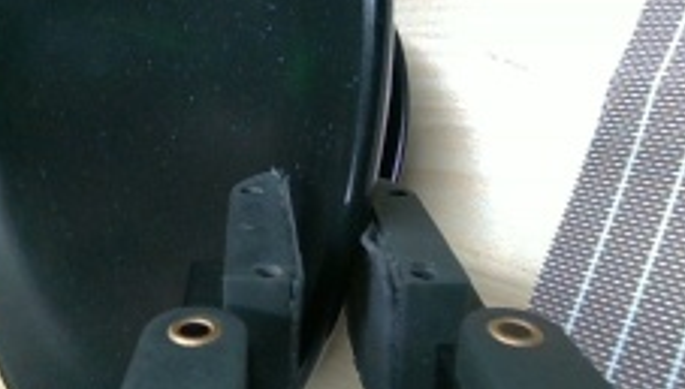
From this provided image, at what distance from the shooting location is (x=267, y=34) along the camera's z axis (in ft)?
0.42

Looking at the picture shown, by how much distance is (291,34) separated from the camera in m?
0.12

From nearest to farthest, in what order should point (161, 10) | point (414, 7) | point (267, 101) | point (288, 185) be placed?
point (288, 185)
point (267, 101)
point (161, 10)
point (414, 7)

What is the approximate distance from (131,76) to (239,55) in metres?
0.05

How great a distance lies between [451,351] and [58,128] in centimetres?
16.4

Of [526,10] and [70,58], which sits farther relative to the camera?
[526,10]

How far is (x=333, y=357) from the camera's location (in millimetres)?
217

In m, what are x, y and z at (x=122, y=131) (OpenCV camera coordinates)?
(-0.063, -0.018, 0.180)

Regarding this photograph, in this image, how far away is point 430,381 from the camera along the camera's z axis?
80 millimetres

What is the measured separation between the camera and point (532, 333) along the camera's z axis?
7.3cm

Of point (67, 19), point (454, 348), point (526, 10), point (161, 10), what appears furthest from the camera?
point (526, 10)

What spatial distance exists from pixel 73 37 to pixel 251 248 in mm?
142

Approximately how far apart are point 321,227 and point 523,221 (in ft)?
0.40

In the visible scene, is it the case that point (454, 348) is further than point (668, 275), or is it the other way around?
point (668, 275)

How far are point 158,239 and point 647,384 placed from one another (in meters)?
0.12

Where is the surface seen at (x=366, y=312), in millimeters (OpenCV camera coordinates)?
(3, 15, 88)

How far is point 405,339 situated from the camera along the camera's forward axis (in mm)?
78

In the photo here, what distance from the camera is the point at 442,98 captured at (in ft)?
0.78

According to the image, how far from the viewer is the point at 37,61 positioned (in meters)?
0.20

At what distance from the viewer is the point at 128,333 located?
178 millimetres

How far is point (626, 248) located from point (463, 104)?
0.07 metres

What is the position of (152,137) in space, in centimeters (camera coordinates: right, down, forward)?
(-5.1, -1.5, 17.2)
